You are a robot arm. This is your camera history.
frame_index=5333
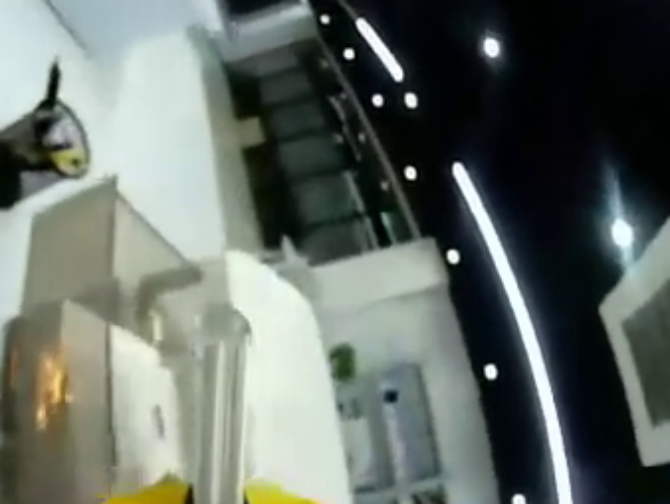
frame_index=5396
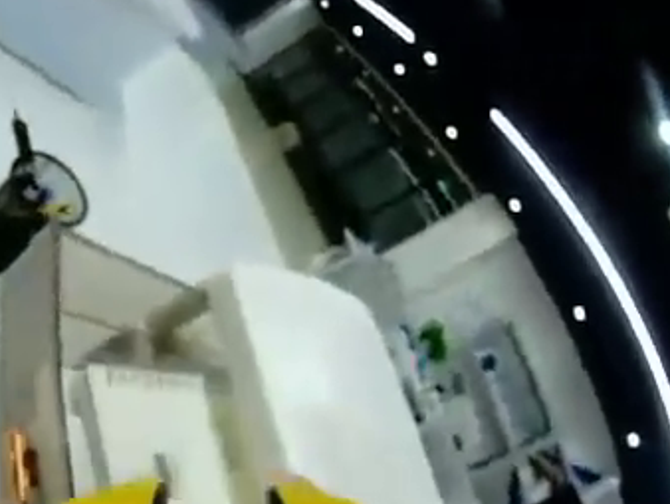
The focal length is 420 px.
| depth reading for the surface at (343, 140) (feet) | 18 |
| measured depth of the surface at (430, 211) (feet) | 17 |
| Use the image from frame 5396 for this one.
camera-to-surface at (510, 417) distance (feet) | 14 |
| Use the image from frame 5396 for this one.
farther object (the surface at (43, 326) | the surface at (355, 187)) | surface at (355, 187) |
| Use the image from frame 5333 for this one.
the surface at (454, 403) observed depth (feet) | 16 |
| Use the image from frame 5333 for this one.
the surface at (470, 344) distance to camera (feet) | 17 |
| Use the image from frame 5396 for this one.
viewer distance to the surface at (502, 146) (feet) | 16 |
